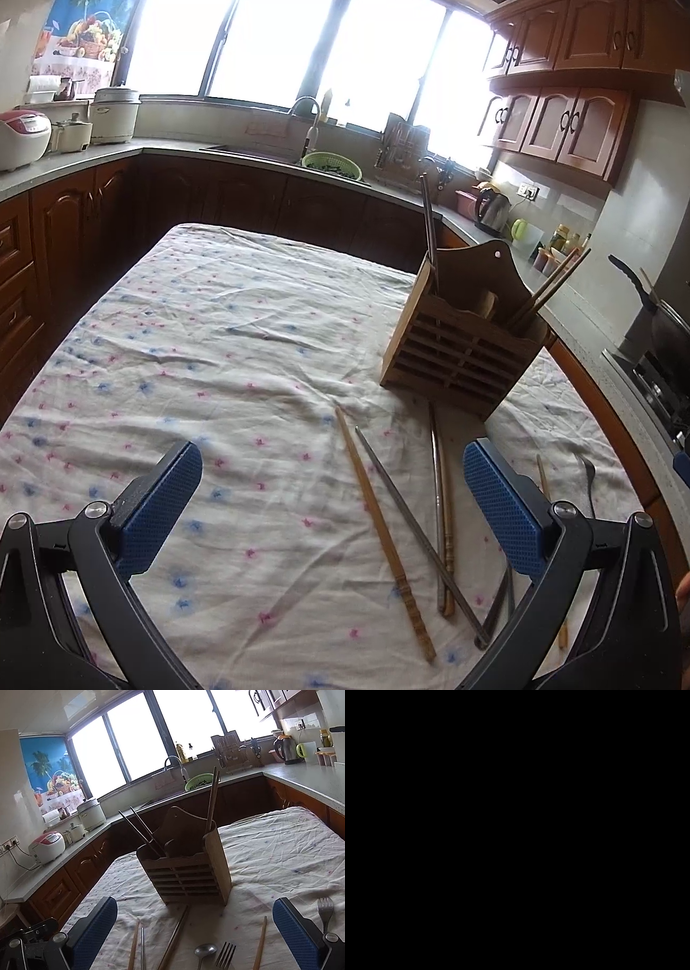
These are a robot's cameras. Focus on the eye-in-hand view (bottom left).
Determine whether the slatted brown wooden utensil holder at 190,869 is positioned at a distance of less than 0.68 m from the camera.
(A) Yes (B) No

(A) Yes

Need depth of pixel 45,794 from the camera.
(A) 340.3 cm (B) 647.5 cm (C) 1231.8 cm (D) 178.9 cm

(D) 178.9 cm

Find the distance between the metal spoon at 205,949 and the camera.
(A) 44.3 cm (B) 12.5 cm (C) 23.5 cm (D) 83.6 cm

(C) 23.5 cm

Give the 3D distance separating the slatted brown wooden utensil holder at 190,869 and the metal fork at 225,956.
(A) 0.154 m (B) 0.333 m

(A) 0.154 m

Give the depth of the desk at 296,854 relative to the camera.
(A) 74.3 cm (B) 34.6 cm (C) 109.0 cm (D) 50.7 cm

(B) 34.6 cm

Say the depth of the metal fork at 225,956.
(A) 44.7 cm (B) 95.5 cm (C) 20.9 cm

(C) 20.9 cm

